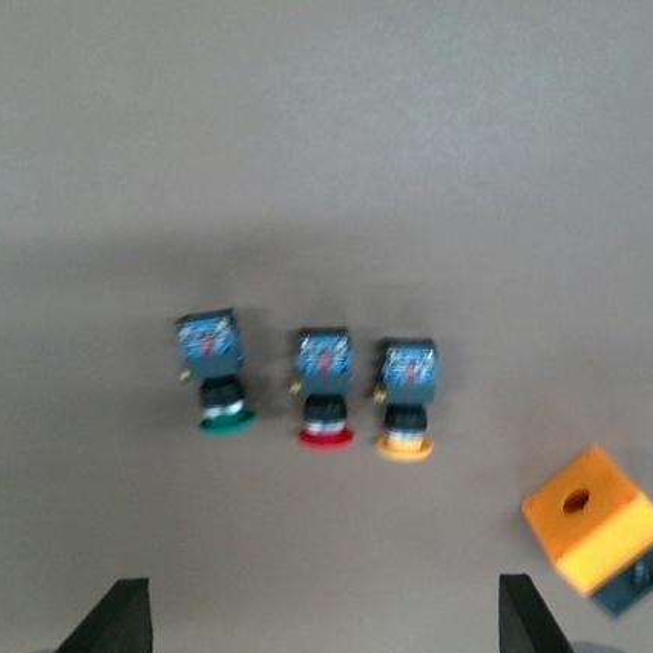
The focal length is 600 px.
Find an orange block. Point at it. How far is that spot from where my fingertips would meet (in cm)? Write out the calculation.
Where the fingertips would meet: at (324, 586), depth ≈ 16.4 cm
Orange block: at (593, 521), depth ≈ 37.9 cm
Forward = object depth − fingertip depth = 37.9 − 16.4 = 21.5 cm
Right of the fingertips ≈ 15.9 cm
Down from the fingertips ≈ 3.8 cm
Straight-line distance = √(forward² + right² + down²) = √(21.5² + 15.9² + 3.8²) = 27.0 cm
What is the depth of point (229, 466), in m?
0.429
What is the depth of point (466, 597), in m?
0.473
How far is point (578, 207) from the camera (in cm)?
38.1
